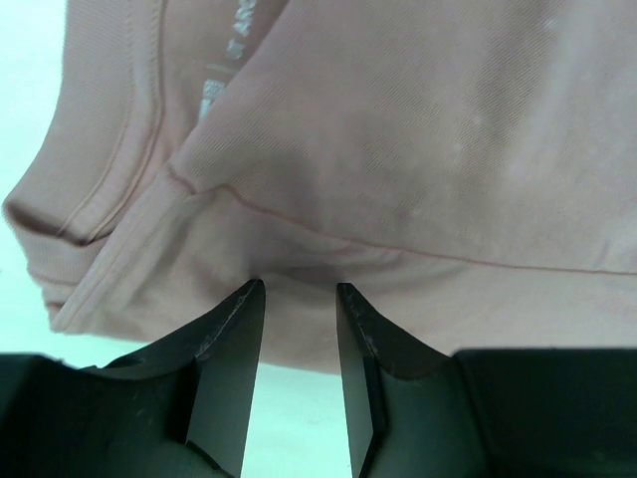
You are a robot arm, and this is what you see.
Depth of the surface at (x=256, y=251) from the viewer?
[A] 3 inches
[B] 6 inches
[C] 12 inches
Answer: [B]
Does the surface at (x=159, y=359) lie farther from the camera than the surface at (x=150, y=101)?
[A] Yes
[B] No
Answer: [B]
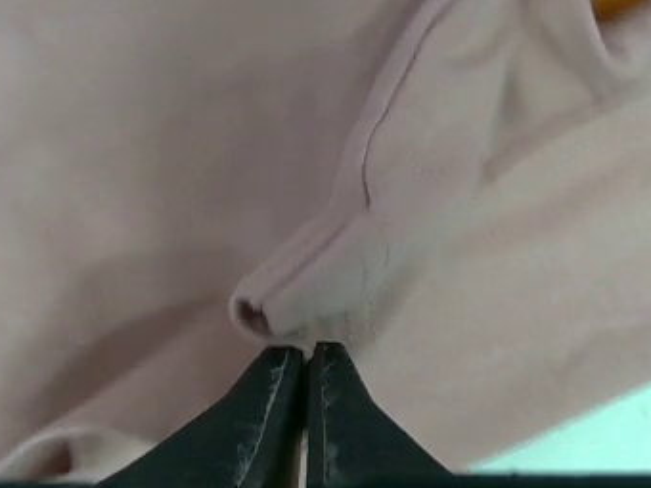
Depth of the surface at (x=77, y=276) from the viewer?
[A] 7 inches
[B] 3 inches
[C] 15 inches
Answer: [A]
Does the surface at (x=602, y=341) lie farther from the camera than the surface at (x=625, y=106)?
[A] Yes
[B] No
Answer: [A]
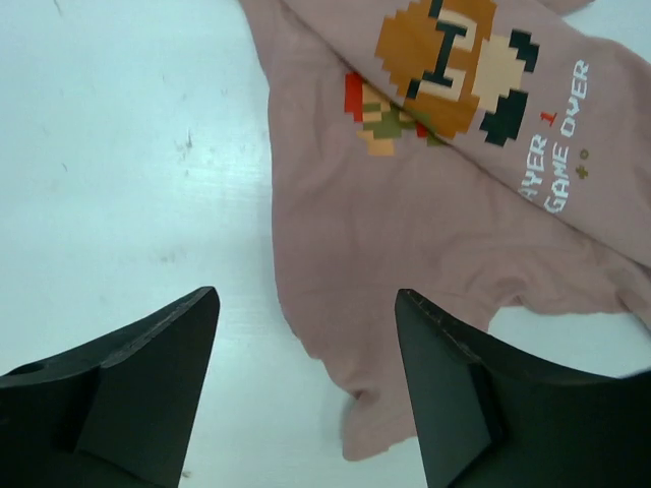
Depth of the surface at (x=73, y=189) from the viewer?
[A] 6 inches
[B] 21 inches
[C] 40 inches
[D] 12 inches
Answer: [D]
